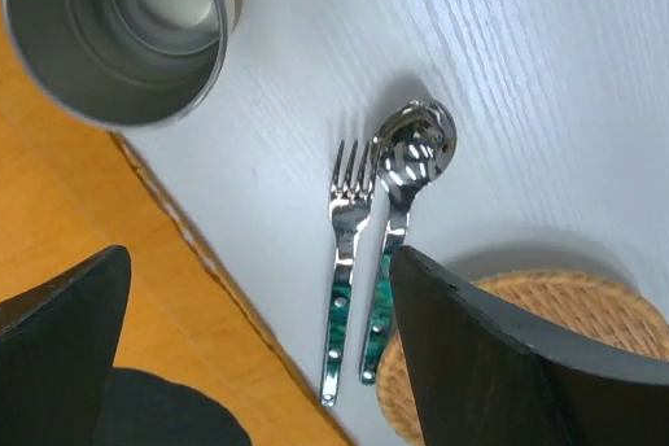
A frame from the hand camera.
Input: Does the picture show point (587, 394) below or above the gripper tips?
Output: below
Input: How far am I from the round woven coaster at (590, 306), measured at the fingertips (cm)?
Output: 24.3 centimetres
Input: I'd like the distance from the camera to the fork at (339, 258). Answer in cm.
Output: 30.6 centimetres
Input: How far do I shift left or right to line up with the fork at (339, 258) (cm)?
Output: 4.5 centimetres right
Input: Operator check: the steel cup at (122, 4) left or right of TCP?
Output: left
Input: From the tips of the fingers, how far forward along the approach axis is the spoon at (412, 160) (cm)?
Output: 9.2 centimetres
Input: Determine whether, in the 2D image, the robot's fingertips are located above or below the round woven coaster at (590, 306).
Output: above
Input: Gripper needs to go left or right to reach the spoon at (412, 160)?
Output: right
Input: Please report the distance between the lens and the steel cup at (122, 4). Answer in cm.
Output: 24.6 centimetres
